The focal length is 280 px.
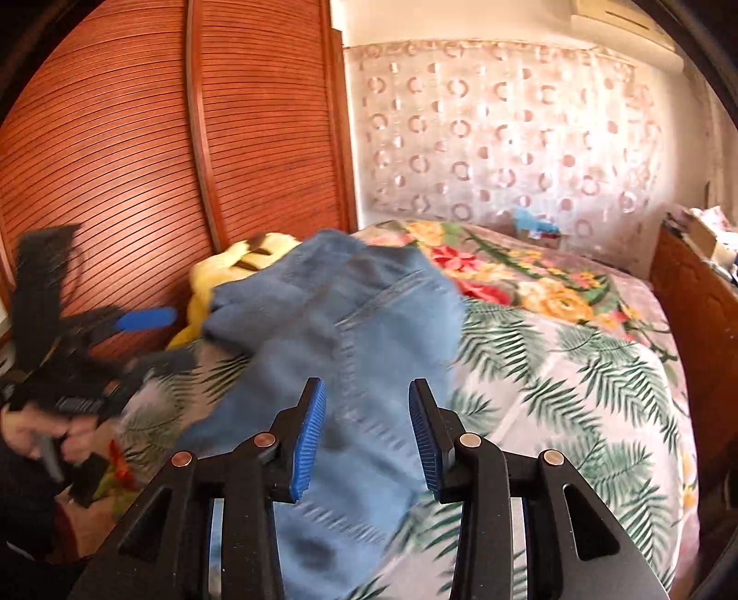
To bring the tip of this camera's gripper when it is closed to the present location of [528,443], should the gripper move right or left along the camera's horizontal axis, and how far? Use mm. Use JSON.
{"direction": "right", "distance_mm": 187}

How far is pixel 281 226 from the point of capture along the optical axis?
3.340 ft

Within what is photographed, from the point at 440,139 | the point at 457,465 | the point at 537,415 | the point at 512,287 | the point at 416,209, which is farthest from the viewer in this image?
the point at 416,209

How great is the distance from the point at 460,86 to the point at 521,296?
1.51 m

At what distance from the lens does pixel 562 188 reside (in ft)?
4.68

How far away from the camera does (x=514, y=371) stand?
363mm

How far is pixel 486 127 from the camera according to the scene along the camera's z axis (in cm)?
146.5

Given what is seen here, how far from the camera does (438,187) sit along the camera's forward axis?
6.204 feet

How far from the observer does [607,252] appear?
141.8 cm

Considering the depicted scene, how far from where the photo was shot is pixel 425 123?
164.7 centimetres

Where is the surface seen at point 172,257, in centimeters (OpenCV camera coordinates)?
(-56.5, -17.9, 68.8)

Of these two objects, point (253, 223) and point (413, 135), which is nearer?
point (253, 223)

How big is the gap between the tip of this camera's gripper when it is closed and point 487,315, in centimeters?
39.8

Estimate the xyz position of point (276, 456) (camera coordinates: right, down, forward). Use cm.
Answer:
(-2.7, 4.1, 7.6)

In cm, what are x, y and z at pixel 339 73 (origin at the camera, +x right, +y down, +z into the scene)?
(-12.8, -114.7, 97.9)

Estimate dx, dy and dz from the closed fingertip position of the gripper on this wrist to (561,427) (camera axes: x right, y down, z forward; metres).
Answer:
(0.240, 0.098, 0.149)

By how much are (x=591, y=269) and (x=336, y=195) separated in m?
1.27

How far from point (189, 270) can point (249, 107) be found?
0.58m

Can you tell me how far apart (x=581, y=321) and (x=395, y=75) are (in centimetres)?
195.6

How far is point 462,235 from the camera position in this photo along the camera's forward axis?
1.30 m

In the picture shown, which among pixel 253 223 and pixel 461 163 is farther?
pixel 461 163

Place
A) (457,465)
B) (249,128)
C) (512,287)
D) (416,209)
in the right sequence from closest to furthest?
(457,465) → (249,128) → (512,287) → (416,209)

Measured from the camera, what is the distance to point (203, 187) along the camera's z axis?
2.272ft

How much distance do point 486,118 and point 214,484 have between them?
6.873 ft

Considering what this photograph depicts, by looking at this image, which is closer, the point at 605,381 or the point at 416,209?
the point at 605,381

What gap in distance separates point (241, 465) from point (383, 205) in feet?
7.75

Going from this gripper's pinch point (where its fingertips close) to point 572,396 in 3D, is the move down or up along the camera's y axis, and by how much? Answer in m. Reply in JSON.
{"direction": "down", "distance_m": 0.070}
